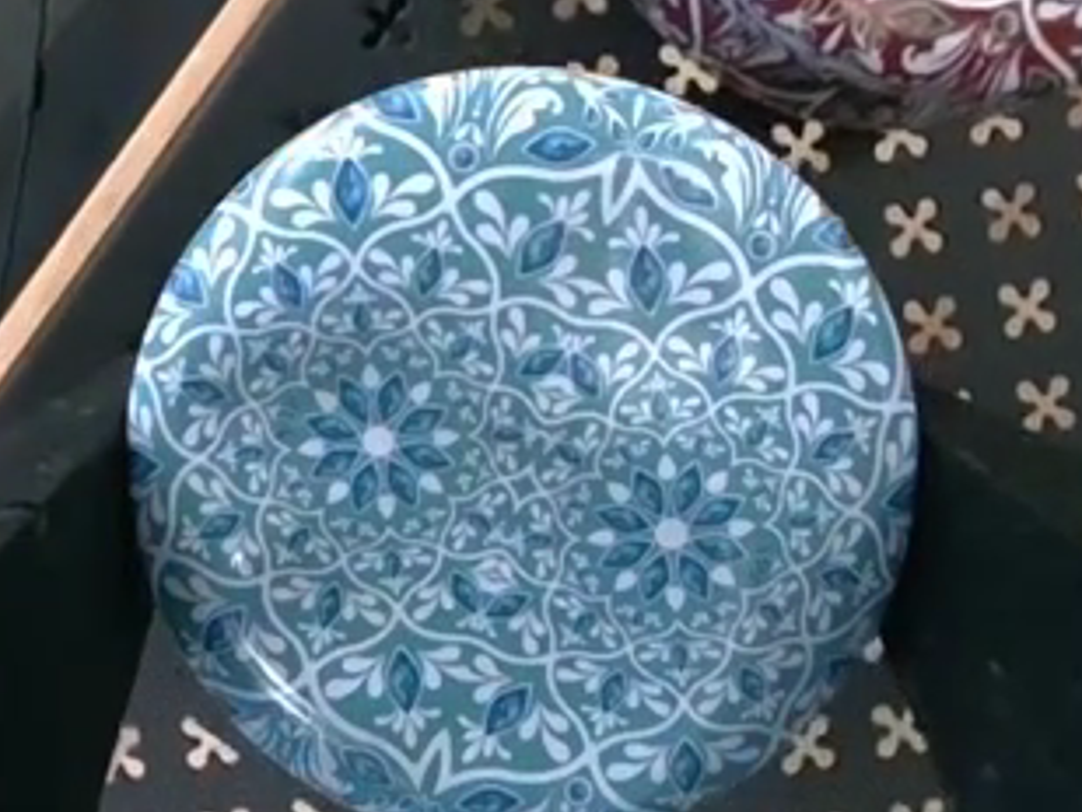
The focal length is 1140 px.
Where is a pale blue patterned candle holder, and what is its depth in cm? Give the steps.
Location: (519, 407)
Edges: (134, 456), (915, 456)
Apparent size = 915 − 134 = 781 px
True size ≈ 5.9 cm
Distance from the camera = focal length × true size ÷ apparent size = 1140 × 5.9 ÷ 781 = 8.6 cm
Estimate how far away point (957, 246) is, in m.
0.245
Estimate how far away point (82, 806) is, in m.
0.078
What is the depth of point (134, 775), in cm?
24.4
